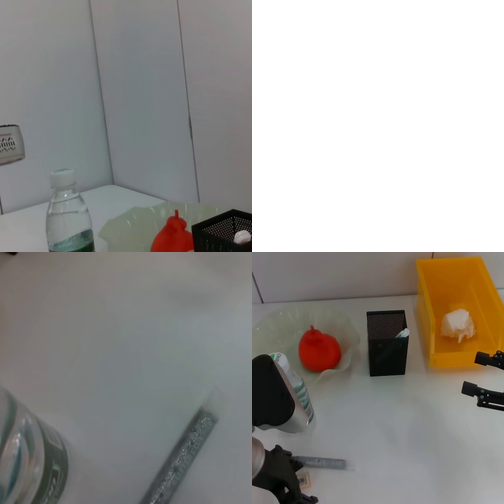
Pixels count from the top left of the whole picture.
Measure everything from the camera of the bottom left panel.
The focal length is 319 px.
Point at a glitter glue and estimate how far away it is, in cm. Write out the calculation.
Pixel: (183, 460)
Endpoints: (170, 453), (190, 466)
Span in the image = √((190 - 170)² + (466 - 453)²) = 24 px
Real span ≈ 1.5 cm
Depth = focal length × real span / span in the image = 319 × 1.5 / 24 = 19.9 cm
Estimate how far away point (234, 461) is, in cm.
20.7
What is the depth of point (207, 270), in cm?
25.7
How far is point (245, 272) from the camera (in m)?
0.258
